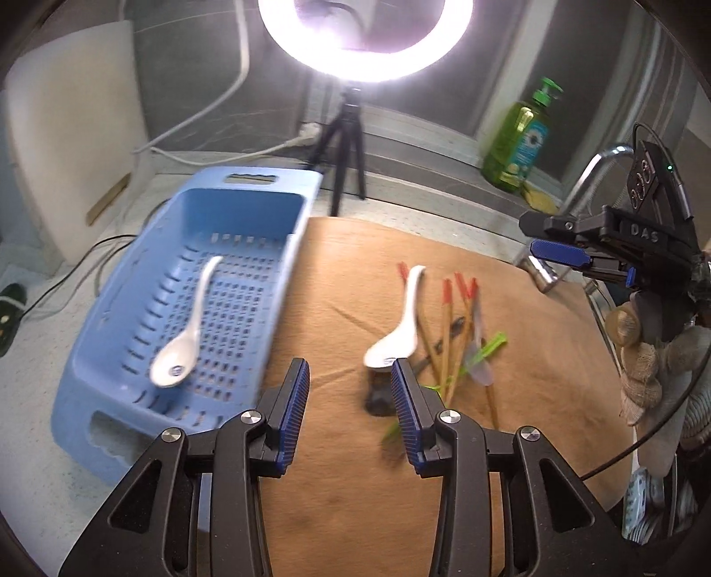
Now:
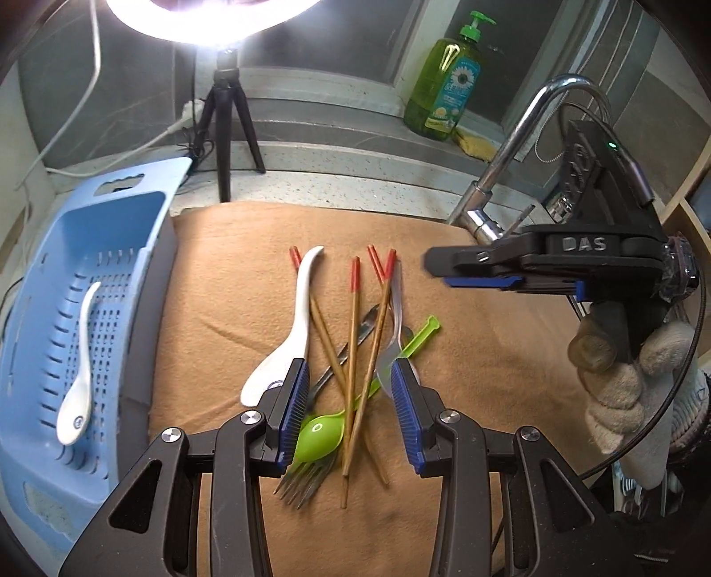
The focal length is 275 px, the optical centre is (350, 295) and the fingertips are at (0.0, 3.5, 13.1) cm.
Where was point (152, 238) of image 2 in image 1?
[299, 228]
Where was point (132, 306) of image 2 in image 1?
[288, 276]
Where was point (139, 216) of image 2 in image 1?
[270, 210]
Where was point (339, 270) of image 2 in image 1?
[435, 287]
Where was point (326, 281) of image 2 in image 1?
[425, 293]
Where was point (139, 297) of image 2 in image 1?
[289, 272]
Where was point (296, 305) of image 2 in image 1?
[405, 305]
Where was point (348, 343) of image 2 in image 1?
[442, 340]
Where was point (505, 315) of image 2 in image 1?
[553, 341]
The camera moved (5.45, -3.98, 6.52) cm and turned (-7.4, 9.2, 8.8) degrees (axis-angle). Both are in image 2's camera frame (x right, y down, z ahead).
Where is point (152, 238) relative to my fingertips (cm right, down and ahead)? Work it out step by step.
In image 1: (299, 228)
Lens distortion: too large to triangulate
Depth by eye ~ 16.8 cm
Right of the camera ~ -15.4 cm
Down from the camera ~ -4.4 cm
From the fingertips = (right, down, depth) - fingertips = (-15.4, -4.4, 16.8) - (0.0, 3.5, 13.1) = (-15.4, -7.9, 3.7) cm
Between the fingers? no
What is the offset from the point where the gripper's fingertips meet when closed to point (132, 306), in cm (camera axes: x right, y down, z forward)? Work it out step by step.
In image 1: (288, 276)
Lens distortion: too large to triangulate
Depth by eye ~ 13.7 cm
Right of the camera ~ -14.3 cm
Down from the camera ~ 0.7 cm
From the fingertips = (right, down, depth) - fingertips = (-14.3, 0.7, 13.7) - (0.0, 3.5, 13.1) = (-14.3, -2.8, 0.6) cm
Between the fingers? no
